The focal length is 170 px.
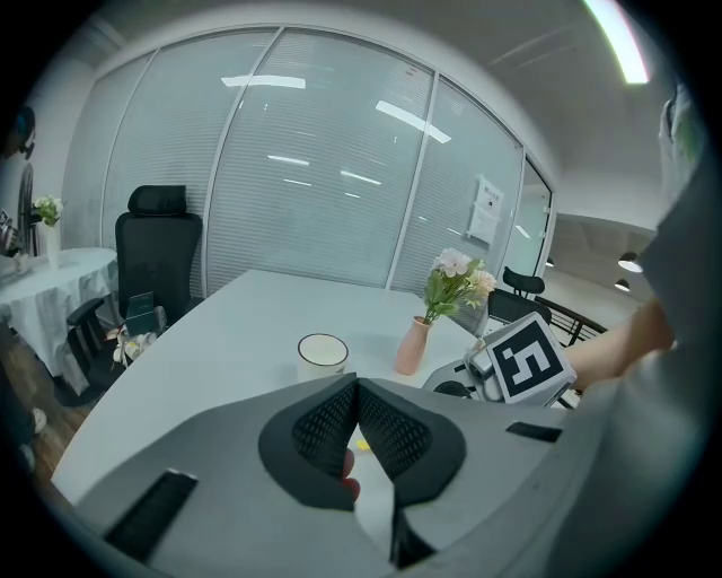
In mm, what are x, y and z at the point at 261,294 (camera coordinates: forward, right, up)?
(577, -371, -20)

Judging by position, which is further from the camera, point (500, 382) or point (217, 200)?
point (217, 200)

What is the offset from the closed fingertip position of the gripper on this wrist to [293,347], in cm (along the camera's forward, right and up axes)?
(25.4, -16.3, -8.1)

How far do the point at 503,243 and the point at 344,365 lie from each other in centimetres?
173.0

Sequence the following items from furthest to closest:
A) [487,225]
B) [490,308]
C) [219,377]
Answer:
[487,225] → [490,308] → [219,377]

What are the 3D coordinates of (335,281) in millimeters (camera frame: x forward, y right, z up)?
(962, -148, 40)

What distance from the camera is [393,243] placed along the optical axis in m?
0.992

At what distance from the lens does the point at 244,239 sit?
0.786 meters

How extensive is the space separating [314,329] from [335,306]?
0.624ft

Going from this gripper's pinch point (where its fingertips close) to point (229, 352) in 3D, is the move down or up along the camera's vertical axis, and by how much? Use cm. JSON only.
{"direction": "down", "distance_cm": 7.7}

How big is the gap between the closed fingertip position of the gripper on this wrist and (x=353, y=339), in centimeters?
35.7

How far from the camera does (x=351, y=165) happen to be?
79.2cm

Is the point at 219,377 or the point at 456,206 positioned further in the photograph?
the point at 456,206

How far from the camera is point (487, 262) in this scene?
1.258 meters

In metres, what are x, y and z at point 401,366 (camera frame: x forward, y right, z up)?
(0.364, 0.090, -0.178)

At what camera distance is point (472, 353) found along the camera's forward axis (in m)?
0.177

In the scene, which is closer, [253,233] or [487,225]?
[253,233]

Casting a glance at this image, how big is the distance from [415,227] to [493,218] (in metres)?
0.771

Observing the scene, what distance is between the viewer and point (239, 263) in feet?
2.685

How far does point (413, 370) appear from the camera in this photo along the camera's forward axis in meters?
0.362

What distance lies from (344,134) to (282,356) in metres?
1.048

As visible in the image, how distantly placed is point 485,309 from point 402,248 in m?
1.002

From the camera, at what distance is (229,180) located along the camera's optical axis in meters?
0.664

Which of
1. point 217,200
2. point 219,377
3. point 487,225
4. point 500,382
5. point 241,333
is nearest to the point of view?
point 500,382

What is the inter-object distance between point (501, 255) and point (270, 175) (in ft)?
6.072

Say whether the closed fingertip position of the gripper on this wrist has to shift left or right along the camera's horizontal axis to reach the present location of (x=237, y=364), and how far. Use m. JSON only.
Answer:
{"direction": "left", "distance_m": 0.244}

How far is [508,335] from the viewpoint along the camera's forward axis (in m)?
0.132
